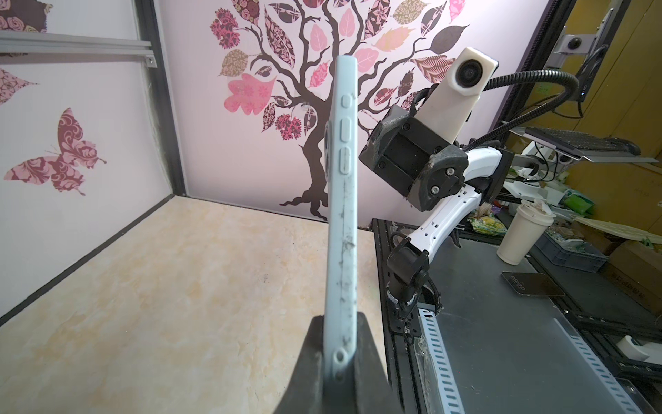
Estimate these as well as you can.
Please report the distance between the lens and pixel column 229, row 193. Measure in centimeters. 87.5cm.
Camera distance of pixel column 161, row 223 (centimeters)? 68.8cm.
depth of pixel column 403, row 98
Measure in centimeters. 68.8cm.
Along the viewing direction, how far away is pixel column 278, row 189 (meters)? 0.852m.
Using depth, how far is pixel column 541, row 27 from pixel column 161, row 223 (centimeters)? 113.6cm.
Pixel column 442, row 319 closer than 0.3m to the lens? No.
